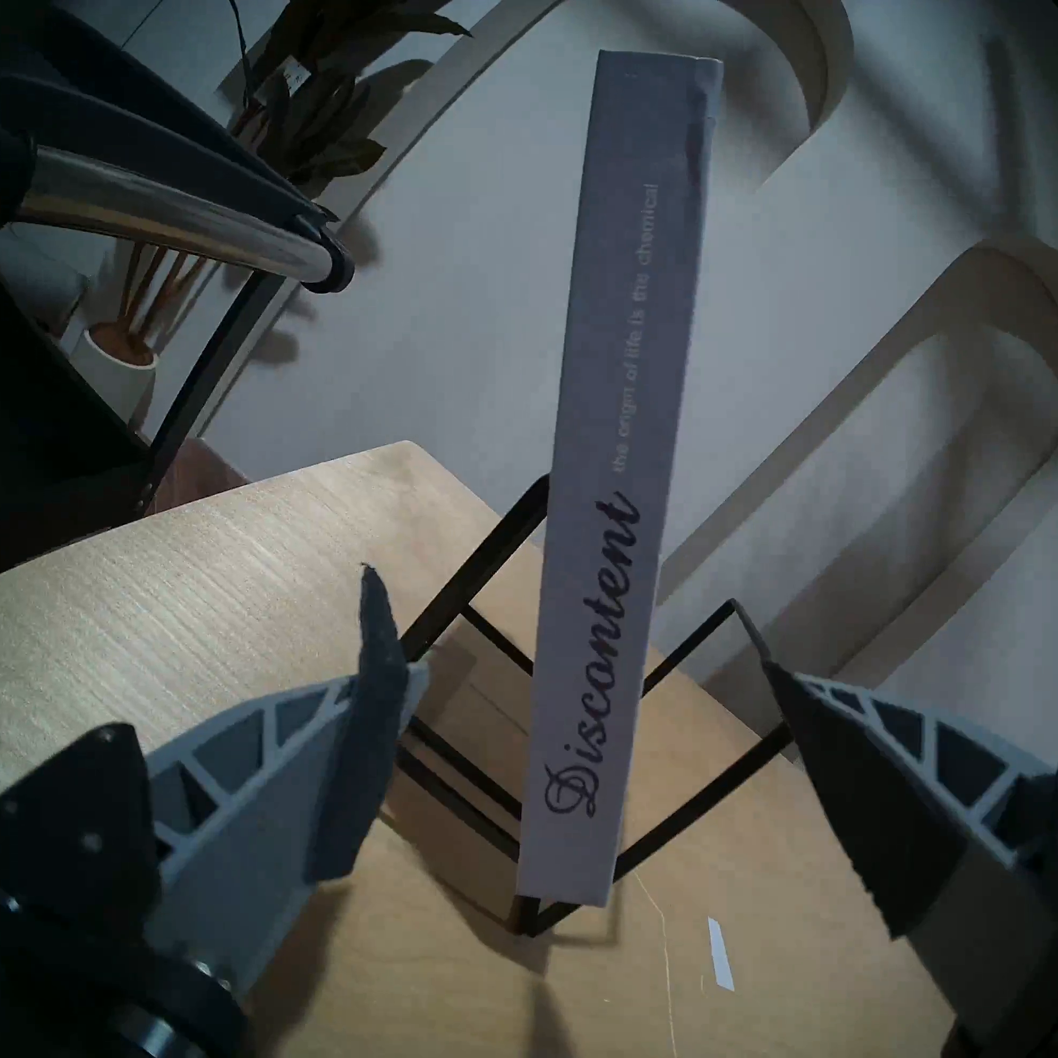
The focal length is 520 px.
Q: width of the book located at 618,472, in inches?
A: The width of the book located at 618,472 is 1.1 in.
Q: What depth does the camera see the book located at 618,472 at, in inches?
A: The book located at 618,472 sits 4.9 in from the camera.
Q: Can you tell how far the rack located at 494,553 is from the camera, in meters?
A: From where the picture was taken, the rack located at 494,553 is about 0.161 m away.
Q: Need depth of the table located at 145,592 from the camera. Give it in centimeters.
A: Measured from the camera, the table located at 145,592 is 17.5 cm away.
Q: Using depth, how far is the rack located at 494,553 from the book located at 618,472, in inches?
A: Measured in 3D, the distance from the rack located at 494,553 to the book located at 618,472 is 2.2 in.
